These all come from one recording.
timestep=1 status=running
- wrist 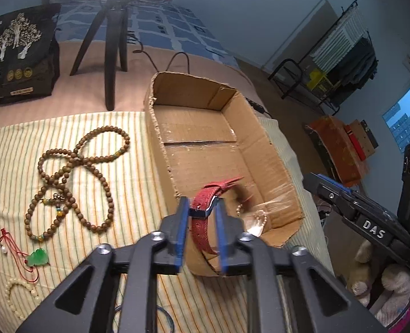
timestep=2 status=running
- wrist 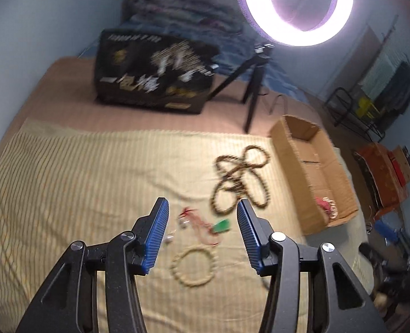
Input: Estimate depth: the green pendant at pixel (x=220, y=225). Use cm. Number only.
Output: 24.6
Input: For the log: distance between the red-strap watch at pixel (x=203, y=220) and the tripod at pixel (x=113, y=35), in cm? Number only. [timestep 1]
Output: 25.0
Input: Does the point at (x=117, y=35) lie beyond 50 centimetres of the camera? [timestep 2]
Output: Nope.
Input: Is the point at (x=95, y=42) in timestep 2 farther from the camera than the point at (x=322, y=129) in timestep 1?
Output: Nope.
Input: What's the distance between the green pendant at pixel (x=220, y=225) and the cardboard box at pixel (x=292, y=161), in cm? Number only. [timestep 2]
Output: 18.6
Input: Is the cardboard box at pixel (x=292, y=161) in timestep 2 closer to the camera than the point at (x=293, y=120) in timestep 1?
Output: Yep.
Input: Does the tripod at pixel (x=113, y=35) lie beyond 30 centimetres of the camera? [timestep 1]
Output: Nope.
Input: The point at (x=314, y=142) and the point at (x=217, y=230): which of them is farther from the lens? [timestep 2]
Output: point at (x=314, y=142)
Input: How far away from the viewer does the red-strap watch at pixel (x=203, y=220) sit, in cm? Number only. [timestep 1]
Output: 12.1
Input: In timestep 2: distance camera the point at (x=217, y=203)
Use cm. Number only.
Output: 26.7
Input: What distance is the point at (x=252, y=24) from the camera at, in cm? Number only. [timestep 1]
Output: 125.0
